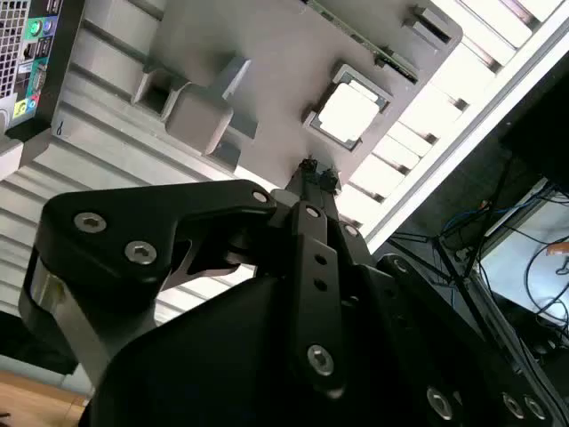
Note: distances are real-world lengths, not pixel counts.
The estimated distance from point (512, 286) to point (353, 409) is 65 inches.
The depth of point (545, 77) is 44 inches.
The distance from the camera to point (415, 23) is 11 inches.
